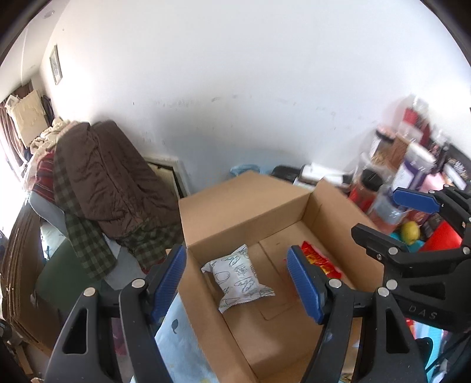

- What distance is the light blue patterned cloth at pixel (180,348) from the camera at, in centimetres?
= 20.2
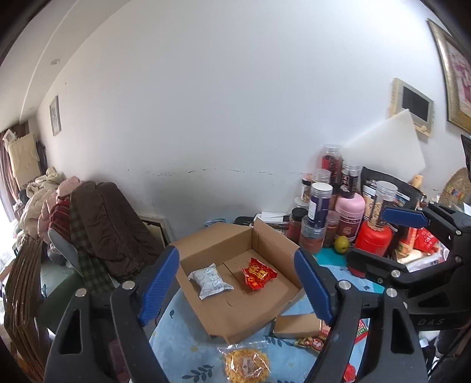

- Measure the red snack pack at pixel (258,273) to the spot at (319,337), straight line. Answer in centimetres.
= 22.9
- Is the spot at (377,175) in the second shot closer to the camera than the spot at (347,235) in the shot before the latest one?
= no
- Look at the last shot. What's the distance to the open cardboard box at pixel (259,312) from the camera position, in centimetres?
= 36.6
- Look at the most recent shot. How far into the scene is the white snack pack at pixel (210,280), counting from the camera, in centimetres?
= 41.1
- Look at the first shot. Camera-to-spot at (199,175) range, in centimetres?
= 78.2
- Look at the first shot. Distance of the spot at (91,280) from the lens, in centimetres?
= 41.9
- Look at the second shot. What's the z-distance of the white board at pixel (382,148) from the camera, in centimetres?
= 45.0
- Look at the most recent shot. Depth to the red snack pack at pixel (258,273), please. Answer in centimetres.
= 43.7
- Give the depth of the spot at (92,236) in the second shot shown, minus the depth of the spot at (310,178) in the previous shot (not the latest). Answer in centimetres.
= 10.7
